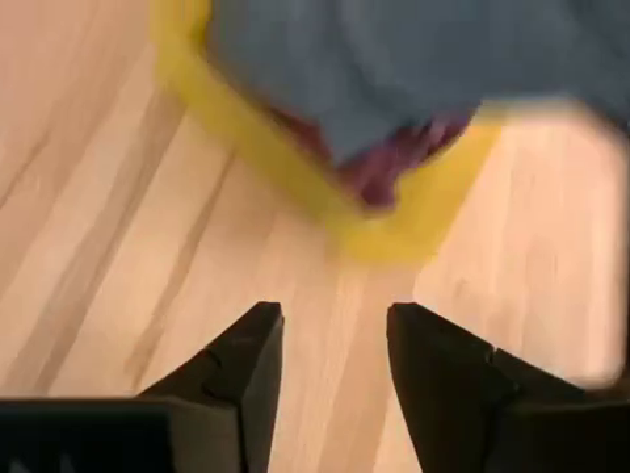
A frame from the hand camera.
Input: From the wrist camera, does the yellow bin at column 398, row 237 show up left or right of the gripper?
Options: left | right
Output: right
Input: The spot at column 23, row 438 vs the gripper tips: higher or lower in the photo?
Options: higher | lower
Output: lower
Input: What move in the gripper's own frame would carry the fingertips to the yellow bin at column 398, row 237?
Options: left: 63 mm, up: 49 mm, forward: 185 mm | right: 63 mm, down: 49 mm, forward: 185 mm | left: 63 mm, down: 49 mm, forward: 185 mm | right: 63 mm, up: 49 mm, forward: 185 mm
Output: right: 63 mm, down: 49 mm, forward: 185 mm
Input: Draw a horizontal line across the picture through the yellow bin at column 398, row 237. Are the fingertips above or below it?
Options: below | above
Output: below
